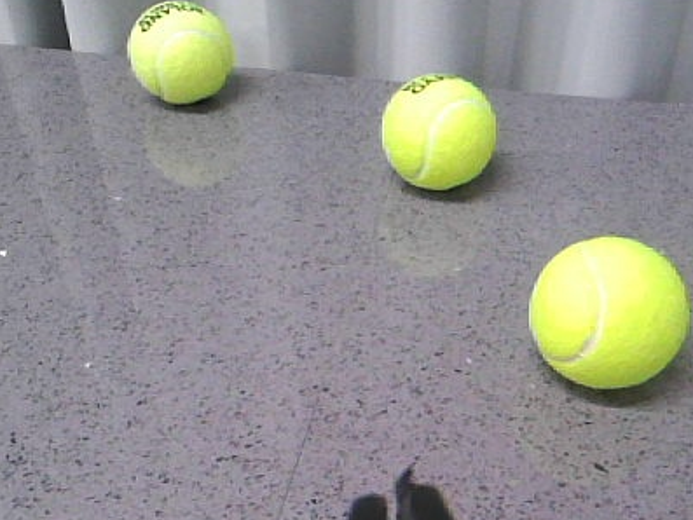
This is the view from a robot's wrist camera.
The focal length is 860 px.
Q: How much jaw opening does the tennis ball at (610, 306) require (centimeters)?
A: 6.6 centimeters.
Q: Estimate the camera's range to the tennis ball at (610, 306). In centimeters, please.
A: 35.3 centimeters.
